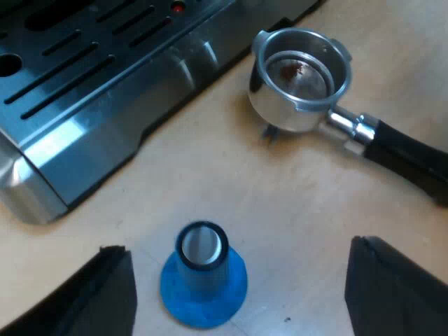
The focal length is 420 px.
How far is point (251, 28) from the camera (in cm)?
31.1
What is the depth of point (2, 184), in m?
0.224
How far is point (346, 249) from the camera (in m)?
0.270
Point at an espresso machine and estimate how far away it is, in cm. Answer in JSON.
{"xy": [104, 90], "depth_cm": 25.2}
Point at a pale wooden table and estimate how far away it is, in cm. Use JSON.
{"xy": [280, 196], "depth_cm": 28.6}
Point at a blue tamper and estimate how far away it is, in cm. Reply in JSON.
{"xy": [202, 277], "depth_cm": 19.4}
